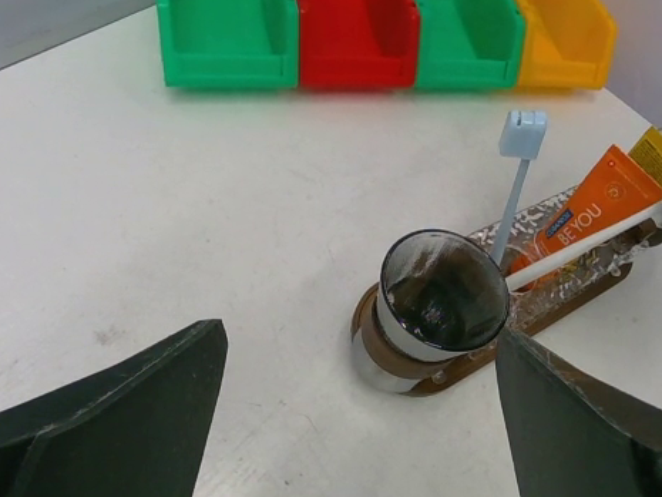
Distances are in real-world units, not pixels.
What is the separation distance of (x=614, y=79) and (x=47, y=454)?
2.615ft

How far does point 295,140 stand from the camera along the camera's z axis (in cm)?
54.4

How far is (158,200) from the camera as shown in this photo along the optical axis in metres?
0.48

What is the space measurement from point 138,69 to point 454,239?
1.196 feet

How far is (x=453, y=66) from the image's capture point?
57.1 cm

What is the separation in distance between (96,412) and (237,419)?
0.33m

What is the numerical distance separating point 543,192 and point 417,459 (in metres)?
0.31

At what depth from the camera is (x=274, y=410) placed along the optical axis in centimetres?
41.3

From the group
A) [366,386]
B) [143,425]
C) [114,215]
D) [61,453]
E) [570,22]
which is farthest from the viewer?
[570,22]

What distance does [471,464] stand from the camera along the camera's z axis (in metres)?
0.42

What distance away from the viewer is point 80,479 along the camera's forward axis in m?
0.08

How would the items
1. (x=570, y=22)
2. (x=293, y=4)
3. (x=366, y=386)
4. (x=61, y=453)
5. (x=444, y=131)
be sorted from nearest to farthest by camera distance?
(x=61, y=453) → (x=366, y=386) → (x=293, y=4) → (x=444, y=131) → (x=570, y=22)

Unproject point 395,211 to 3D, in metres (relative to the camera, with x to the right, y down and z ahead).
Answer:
(0.061, -0.034, 0.524)

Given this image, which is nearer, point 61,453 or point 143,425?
point 61,453

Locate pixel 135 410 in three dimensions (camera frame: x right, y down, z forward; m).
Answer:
(-0.034, 0.028, 0.099)

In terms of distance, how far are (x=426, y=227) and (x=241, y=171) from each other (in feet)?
0.58

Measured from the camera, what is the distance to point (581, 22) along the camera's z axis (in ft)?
2.14

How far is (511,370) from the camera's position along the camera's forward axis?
0.13 meters

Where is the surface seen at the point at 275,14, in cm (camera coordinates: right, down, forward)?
(-5.3, -22.8, 56.1)

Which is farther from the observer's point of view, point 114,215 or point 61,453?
point 114,215

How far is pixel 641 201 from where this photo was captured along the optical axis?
1.139ft

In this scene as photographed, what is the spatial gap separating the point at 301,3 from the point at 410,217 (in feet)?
0.72

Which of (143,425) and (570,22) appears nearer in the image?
(143,425)
